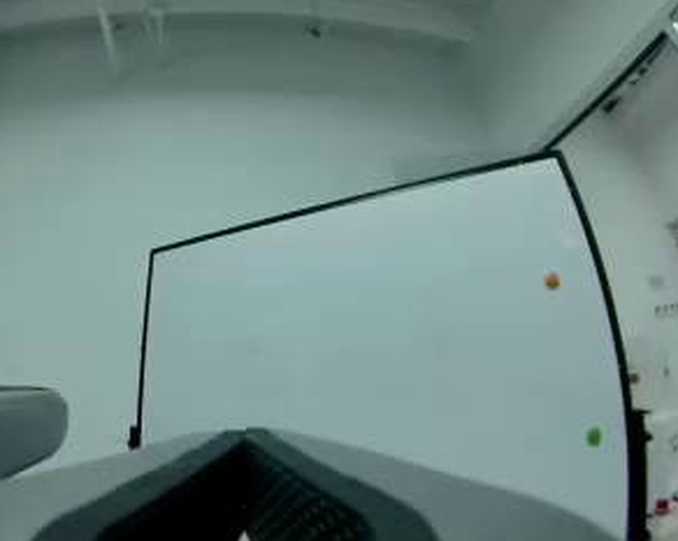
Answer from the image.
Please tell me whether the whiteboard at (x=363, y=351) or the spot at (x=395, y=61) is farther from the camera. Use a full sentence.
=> Ranking the whiteboard at (x=363, y=351) and the spot at (x=395, y=61) by depth, the farther comes out as the spot at (x=395, y=61).
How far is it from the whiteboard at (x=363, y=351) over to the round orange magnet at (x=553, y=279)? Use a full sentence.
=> The estimated distance from the round orange magnet at (x=553, y=279) to the whiteboard at (x=363, y=351) is 42.0 cm.
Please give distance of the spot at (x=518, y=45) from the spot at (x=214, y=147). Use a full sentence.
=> Measured in 3D, the distance from the spot at (x=518, y=45) to the spot at (x=214, y=147) is 194.0 cm.
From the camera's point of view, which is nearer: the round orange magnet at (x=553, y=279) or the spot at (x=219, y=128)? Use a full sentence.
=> Of the two, the round orange magnet at (x=553, y=279) and the spot at (x=219, y=128), the one nearest the camera is the round orange magnet at (x=553, y=279).
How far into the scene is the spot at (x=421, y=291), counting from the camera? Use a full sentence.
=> Relative to the camera, the spot at (x=421, y=291) sits at a depth of 77.0 cm.
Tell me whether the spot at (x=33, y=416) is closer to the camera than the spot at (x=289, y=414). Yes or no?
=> Yes
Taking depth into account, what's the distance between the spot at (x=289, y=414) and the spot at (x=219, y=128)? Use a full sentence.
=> Going straight from the spot at (x=289, y=414) to the spot at (x=219, y=128) covers 149.4 cm.
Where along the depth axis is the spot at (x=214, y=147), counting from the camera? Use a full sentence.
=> The z-distance from the camera to the spot at (x=214, y=147) is 161.9 cm.
